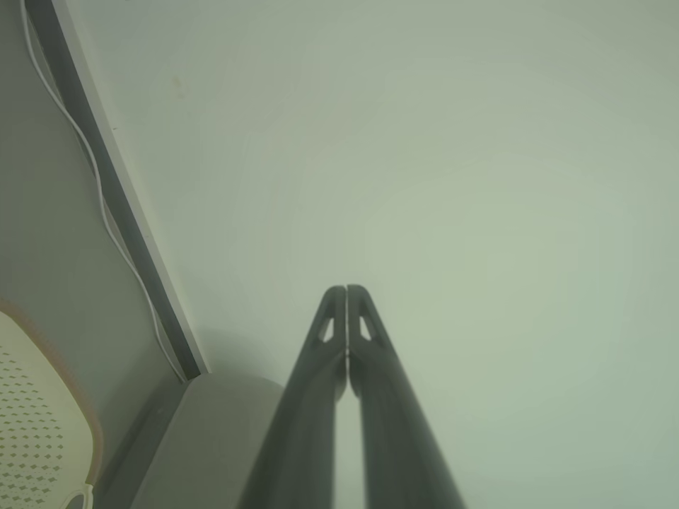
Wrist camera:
Operator: nearer the camera? the point at (676, 408) or the point at (235, 71)
Options: the point at (676, 408) | the point at (235, 71)
Robot: the point at (235, 71)
Operator: If I drew a straight line from the point at (534, 340) to the point at (235, 71), how long would it be?
Options: 128.2 cm | 83.4 cm
Robot: 83.4 cm
Operator: Between the point at (644, 258) and the point at (42, 96), which is further from where the shot was taken?
Options: the point at (644, 258) | the point at (42, 96)
Robot: the point at (644, 258)
Operator: Does the point at (120, 210) sit beyond the 90 cm mark from the camera?
Options: Yes | No
Robot: No
